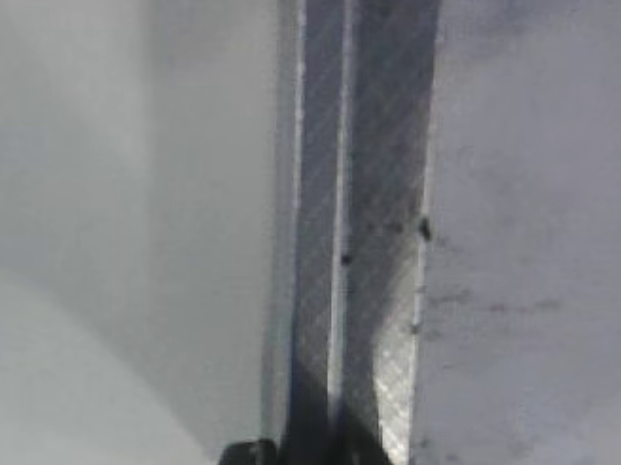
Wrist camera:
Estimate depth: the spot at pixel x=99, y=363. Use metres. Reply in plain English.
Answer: The spot at pixel x=99, y=363 appears at a camera distance of 0.120 m.
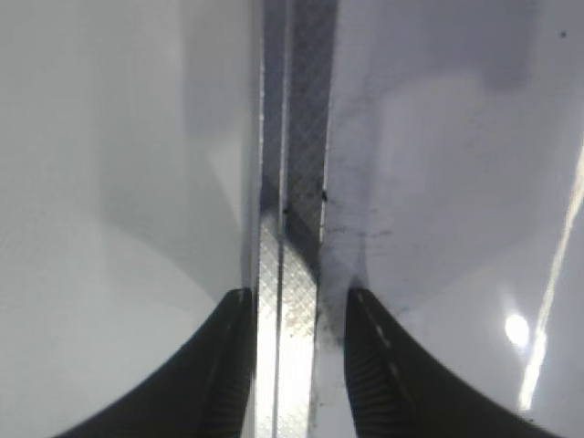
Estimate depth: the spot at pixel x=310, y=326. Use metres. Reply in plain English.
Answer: The spot at pixel x=310, y=326 appears at a camera distance of 0.126 m.
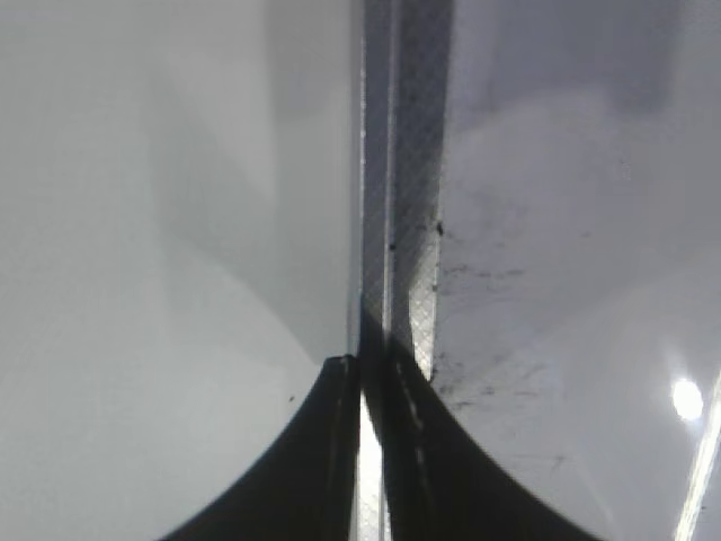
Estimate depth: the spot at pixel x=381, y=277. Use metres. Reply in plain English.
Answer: The spot at pixel x=381, y=277 appears at a camera distance of 0.118 m.
